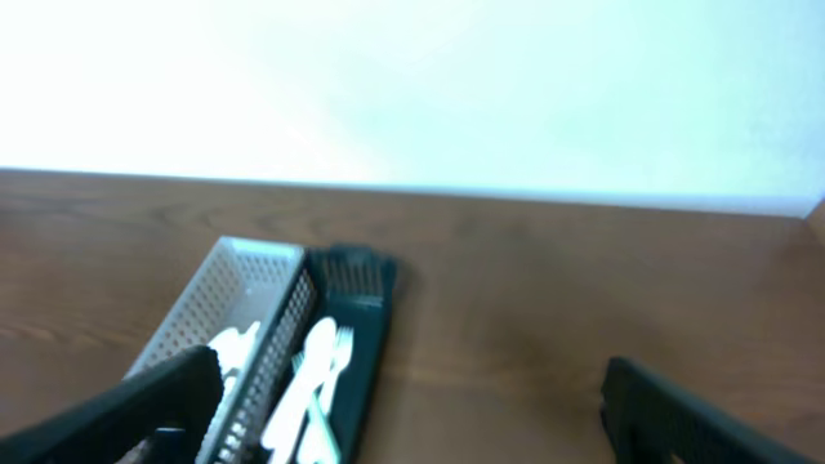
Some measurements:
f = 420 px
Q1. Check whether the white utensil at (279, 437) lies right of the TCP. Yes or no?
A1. no

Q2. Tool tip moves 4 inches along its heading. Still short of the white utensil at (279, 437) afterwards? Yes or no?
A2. yes

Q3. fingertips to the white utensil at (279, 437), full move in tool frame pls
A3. left: 5.7 inches, then down: 13.0 inches, then forward: 9.9 inches

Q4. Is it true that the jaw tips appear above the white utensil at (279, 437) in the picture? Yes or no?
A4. yes

